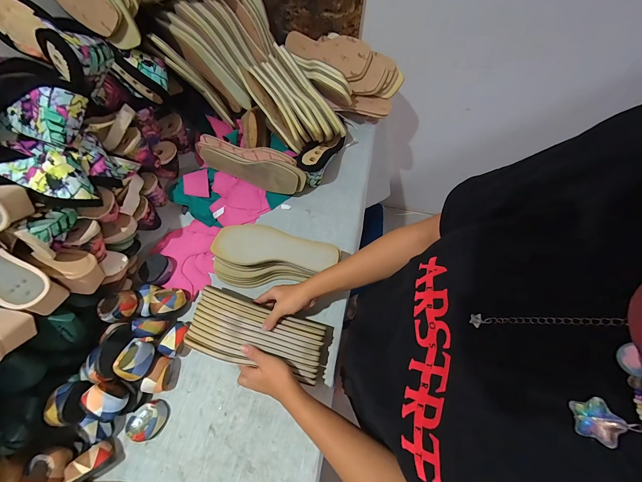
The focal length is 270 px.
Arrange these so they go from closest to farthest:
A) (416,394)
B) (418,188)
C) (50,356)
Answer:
(416,394) < (50,356) < (418,188)

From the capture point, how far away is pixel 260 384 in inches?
17.49

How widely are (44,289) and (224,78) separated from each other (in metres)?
0.539

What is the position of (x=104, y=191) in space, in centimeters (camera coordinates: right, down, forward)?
(-36.9, -8.5, 46.8)

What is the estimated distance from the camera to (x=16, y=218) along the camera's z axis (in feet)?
1.232

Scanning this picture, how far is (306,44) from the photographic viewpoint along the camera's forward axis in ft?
2.207

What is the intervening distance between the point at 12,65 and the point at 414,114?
942mm

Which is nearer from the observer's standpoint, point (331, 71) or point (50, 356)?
point (50, 356)

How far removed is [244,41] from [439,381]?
2.477 ft

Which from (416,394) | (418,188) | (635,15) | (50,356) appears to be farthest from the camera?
(418,188)

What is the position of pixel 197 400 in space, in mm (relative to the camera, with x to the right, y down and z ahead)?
(-230, 297, 512)

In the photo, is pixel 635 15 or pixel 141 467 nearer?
pixel 141 467

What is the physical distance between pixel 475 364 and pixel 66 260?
575 mm

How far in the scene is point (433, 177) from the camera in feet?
4.001

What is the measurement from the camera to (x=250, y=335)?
474 millimetres

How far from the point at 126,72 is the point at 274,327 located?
0.565 meters

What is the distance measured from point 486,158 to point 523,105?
0.268m

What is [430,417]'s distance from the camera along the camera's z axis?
191mm

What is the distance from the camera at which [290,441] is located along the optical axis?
1.580 ft

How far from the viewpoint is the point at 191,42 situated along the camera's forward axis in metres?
0.583

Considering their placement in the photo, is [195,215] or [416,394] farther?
[195,215]

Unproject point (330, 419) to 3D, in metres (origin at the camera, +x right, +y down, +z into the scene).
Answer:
(0.013, 0.250, 0.384)

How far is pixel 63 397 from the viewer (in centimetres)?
43.8
